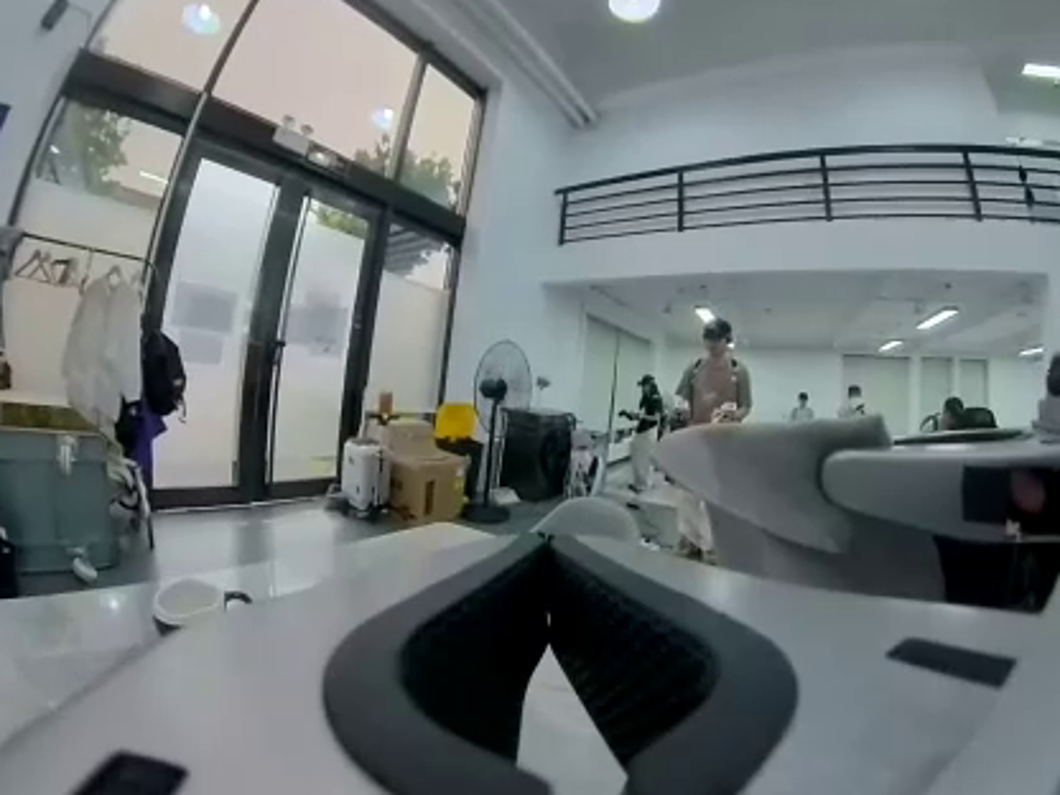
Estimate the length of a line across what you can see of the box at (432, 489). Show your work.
Physical span ≈ 54.4 cm
Edges: (391, 489), (465, 489)
Span in the image = 465 − 391 = 74 px
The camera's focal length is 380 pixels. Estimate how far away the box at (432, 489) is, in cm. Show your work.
Distance = focal length × physical span / span in the image = 380 × 54.4 / 74 = 279.4 cm
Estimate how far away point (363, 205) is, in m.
2.916
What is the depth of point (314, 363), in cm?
266.0
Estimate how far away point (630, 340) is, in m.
6.756
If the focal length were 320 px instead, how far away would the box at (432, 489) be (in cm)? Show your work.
Distance = focal length × physical span / span in the image = 320 × 54.4 / 74 = 235.2 cm
